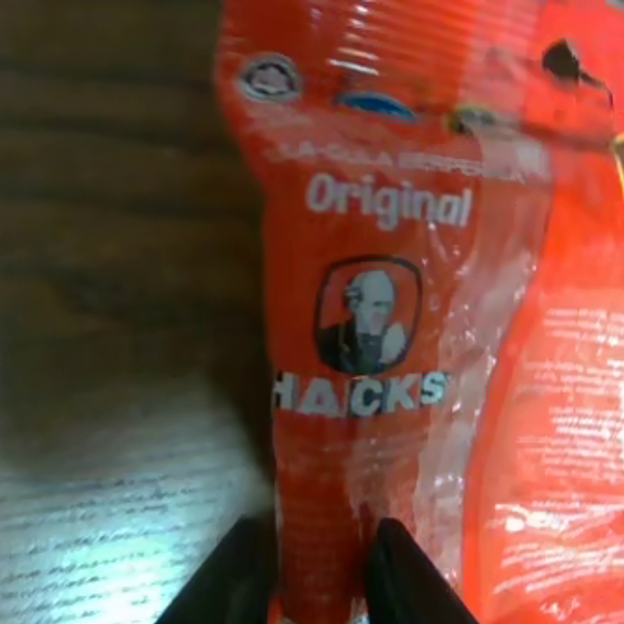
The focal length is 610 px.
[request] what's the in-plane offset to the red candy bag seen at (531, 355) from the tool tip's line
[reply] Right by 0.041m / up by 0.020m
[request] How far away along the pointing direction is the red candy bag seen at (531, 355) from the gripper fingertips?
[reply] 0.028m
